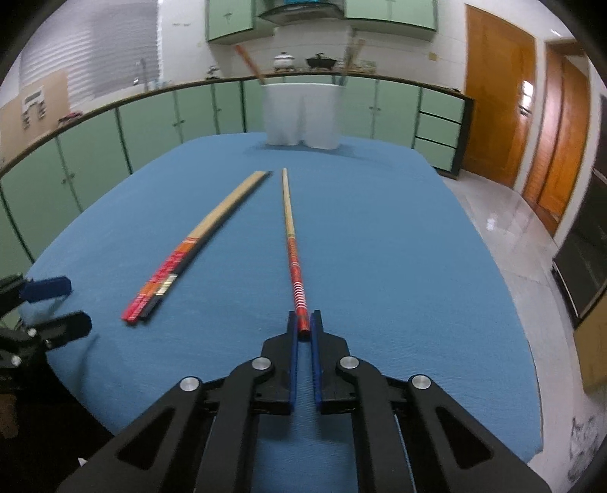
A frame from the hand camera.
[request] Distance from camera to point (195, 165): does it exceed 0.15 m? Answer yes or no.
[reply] yes
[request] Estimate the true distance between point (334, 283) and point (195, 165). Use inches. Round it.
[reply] ~13 in
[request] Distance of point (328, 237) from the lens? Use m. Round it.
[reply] ~0.19 m
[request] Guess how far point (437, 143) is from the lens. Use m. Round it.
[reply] ~1.57 m
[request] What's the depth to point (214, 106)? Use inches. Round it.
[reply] ~64 in
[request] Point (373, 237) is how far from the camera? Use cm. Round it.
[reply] ~19 cm
